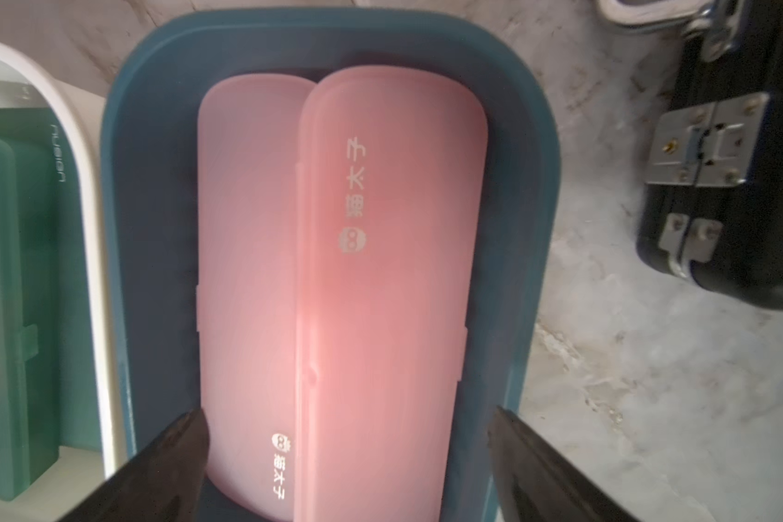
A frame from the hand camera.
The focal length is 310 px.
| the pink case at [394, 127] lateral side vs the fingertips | right |
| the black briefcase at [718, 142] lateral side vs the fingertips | right |
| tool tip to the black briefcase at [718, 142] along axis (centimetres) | 5.5 |
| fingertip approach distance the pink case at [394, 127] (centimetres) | 5.7 |
